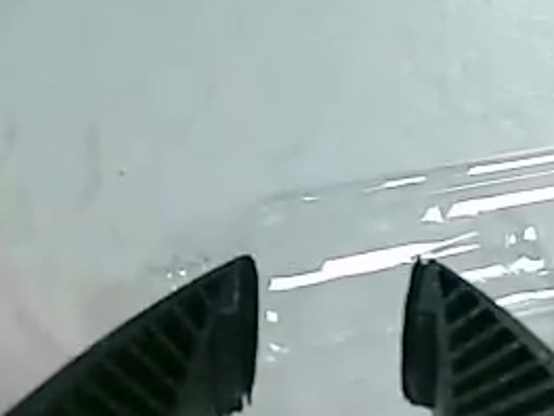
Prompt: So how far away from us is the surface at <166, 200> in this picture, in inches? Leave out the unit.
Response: 9.8

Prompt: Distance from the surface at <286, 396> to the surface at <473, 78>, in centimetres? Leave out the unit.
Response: 12.3

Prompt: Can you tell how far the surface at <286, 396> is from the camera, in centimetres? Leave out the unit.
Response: 22.0

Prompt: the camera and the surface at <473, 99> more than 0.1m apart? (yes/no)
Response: yes

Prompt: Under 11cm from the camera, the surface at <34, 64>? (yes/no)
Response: no

